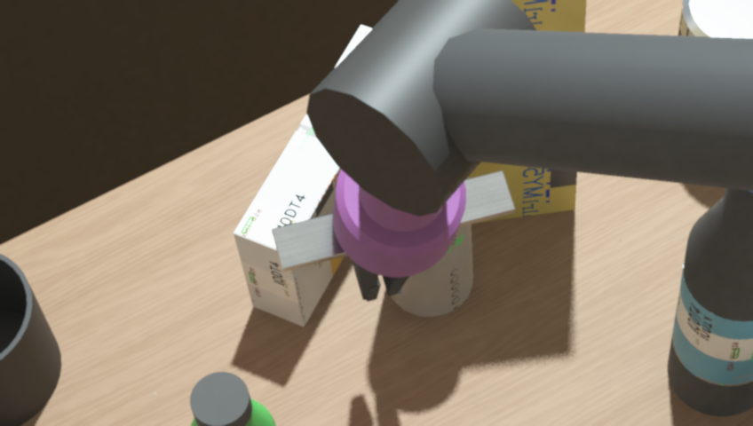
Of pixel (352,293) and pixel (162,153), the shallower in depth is pixel (352,293).
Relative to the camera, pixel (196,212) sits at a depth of 109 cm.
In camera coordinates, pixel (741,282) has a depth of 87 cm.
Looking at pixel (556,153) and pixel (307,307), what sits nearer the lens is pixel (556,153).
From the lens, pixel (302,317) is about 103 cm away.
